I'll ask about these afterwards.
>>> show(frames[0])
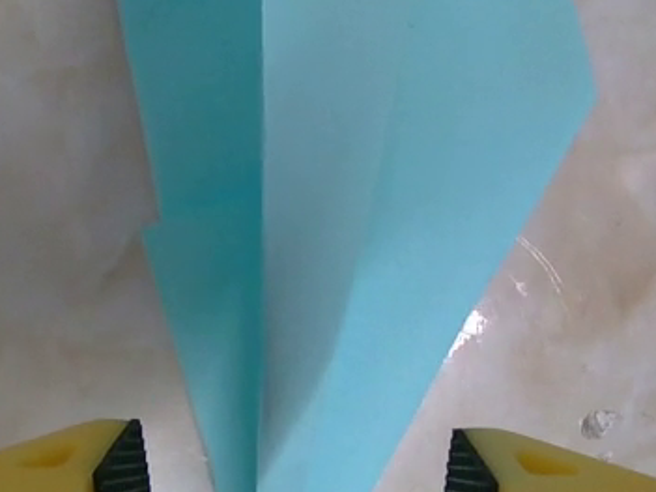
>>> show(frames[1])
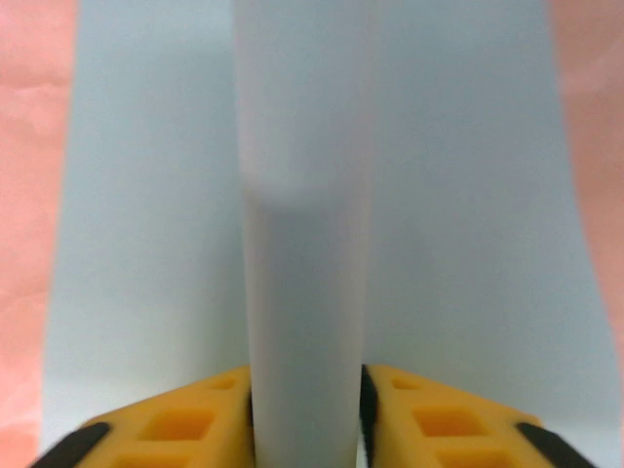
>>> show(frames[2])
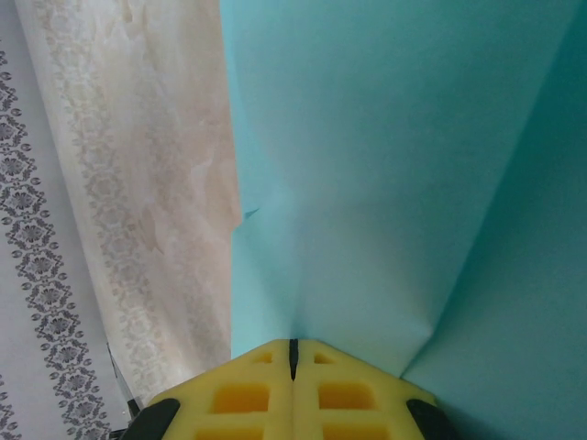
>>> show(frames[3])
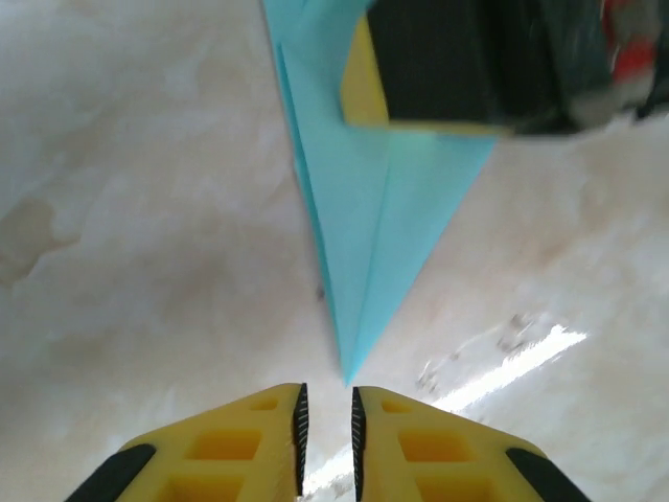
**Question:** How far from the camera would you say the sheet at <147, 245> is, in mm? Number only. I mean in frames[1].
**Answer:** 94

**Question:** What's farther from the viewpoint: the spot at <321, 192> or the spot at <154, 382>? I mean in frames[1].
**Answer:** spot at <154, 382>

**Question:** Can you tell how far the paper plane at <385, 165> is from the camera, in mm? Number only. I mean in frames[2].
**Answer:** 61

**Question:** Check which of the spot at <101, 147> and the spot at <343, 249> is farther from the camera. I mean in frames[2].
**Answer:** spot at <101, 147>

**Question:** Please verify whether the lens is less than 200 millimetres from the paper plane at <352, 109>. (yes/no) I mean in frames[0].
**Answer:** Yes

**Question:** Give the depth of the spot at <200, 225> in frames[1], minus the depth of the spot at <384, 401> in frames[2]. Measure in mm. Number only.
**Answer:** 31

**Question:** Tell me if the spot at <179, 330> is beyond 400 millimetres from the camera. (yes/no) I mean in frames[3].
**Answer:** No

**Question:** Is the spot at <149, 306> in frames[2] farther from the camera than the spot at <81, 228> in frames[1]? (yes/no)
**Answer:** Yes

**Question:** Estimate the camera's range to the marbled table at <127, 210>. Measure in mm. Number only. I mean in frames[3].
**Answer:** 170

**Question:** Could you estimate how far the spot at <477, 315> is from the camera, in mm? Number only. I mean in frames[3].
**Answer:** 169

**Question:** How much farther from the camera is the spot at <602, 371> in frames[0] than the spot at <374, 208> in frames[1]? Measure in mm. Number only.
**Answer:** 83

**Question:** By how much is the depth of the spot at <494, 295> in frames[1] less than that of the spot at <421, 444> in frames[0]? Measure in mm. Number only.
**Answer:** 67

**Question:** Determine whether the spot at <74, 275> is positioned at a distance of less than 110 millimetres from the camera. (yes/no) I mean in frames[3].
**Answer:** No

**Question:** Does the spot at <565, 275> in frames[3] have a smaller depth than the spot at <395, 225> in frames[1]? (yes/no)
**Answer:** No

